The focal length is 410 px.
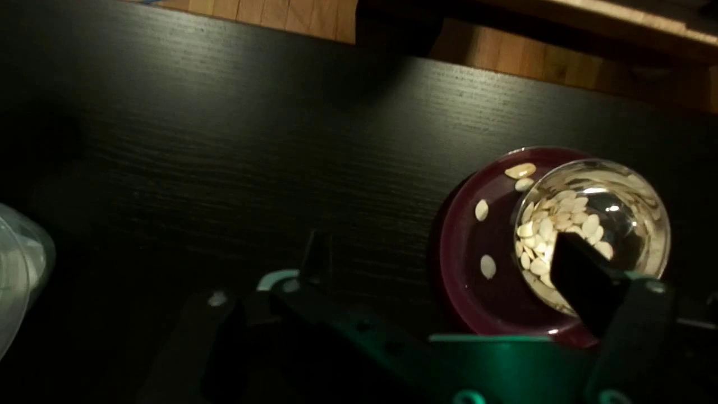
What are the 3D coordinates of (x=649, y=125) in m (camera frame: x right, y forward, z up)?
(0.259, 0.371, 0.070)

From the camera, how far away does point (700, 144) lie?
0.371 metres

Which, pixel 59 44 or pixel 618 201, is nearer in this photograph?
pixel 618 201

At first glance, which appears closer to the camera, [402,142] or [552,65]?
[402,142]

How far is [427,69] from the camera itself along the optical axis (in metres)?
0.369

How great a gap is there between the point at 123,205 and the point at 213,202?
0.080m

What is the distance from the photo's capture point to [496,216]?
35.8cm

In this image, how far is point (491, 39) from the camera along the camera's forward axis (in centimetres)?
99.1

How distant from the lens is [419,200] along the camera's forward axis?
0.369m

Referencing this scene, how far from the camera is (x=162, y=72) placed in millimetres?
368

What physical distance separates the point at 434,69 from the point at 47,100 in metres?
0.346

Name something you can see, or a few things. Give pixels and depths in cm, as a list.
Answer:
- black desk [252, 113]: 36.8 cm
- magenta plate [465, 280]: 35.6 cm
- silver bowl [650, 224]: 31.1 cm

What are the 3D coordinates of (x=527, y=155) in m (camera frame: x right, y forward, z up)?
(0.146, 0.363, 0.042)

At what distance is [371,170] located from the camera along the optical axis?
36.9 cm

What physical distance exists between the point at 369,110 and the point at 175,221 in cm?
19.9

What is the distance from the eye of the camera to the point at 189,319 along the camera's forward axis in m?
0.100

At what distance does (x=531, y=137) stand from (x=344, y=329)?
33.2cm

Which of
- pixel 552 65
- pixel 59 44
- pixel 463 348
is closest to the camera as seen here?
pixel 463 348
